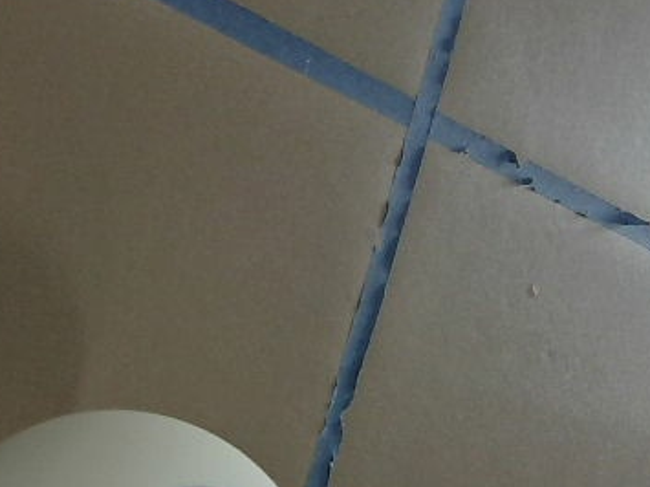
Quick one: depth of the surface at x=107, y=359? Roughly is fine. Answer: ~235 mm
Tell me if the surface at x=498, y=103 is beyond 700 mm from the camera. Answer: nope
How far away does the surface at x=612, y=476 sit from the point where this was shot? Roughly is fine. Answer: ~380 mm
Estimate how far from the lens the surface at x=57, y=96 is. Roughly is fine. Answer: ~219 mm
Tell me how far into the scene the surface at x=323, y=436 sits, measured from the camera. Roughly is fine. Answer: ~283 mm
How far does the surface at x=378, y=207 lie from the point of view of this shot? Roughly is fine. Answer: ~287 mm
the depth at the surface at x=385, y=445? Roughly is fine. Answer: ~300 mm
